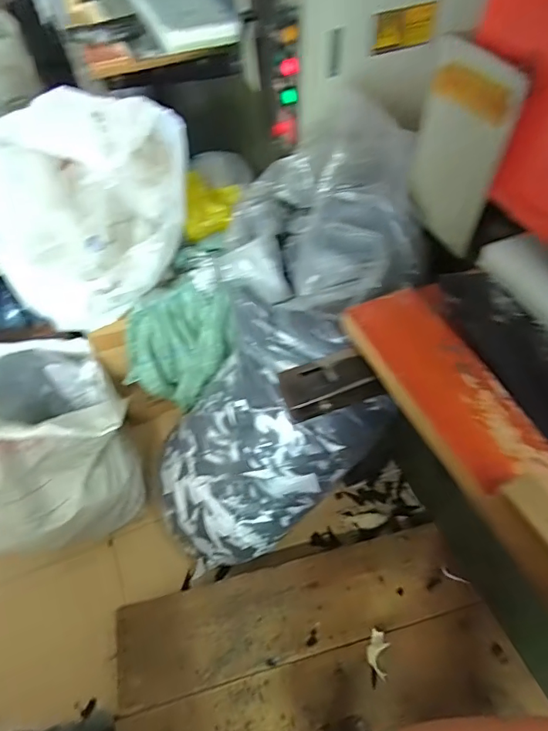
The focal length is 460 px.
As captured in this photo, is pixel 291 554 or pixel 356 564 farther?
pixel 291 554

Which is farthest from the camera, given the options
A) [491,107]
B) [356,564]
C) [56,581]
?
[56,581]

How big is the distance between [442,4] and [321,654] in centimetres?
146.6

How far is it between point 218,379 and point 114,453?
1.493ft

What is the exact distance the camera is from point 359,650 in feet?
3.839

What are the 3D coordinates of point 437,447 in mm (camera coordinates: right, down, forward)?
(193, 97, 548)

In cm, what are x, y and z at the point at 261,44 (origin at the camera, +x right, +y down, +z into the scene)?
(-3.0, -76.1, 109.7)

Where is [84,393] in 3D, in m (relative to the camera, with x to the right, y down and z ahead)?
(-0.563, 0.083, 1.377)

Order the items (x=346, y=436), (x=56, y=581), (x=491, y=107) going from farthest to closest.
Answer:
1. (x=56, y=581)
2. (x=346, y=436)
3. (x=491, y=107)

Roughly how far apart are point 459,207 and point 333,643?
42.03 inches

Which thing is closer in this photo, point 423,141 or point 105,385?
point 423,141

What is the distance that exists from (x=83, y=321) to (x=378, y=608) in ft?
3.608

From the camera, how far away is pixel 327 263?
2.577 ft

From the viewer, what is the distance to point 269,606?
1257 millimetres

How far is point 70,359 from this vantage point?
1.345 meters

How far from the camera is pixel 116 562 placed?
1.460 metres

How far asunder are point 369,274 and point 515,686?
43.44 inches

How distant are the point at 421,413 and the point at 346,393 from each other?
117mm

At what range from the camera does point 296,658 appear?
1.168 metres

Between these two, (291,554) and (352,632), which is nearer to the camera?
(352,632)

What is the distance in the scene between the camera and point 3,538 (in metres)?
1.272

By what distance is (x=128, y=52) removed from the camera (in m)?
1.235

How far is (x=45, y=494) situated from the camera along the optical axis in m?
1.318
